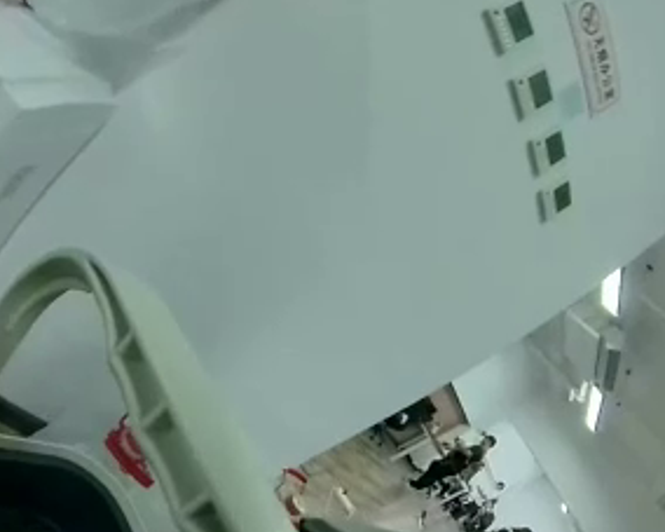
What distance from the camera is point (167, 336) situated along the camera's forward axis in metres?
0.093

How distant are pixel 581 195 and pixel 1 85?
102.5 centimetres

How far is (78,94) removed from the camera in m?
0.295

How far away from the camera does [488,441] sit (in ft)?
15.736

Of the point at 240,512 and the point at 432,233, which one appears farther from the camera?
the point at 432,233

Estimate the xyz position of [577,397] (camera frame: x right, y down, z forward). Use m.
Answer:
(3.407, 1.611, 4.224)

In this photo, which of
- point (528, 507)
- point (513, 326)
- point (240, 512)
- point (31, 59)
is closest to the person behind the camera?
point (240, 512)

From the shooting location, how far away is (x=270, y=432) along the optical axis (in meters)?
0.886

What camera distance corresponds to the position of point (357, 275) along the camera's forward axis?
72.2 centimetres

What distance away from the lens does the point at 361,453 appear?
3559 millimetres

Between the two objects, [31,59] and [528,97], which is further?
[528,97]

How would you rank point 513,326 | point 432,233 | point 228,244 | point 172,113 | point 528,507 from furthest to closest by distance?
1. point 528,507
2. point 513,326
3. point 432,233
4. point 228,244
5. point 172,113

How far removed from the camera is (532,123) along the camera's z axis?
671 millimetres

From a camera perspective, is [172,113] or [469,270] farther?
[469,270]

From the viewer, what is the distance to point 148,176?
1.689 feet

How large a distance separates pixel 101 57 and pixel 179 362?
0.509 metres

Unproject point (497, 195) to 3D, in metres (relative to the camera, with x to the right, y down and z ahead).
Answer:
(0.341, -0.153, 0.731)

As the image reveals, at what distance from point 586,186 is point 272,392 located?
0.906 metres

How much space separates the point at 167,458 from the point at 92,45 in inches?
20.65

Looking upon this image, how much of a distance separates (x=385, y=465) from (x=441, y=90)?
4.778 m

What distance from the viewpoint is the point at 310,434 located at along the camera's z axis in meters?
0.941

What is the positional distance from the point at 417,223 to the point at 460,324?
1.075 feet

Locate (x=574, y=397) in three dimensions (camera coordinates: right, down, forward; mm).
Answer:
(3424, 1638, 4295)
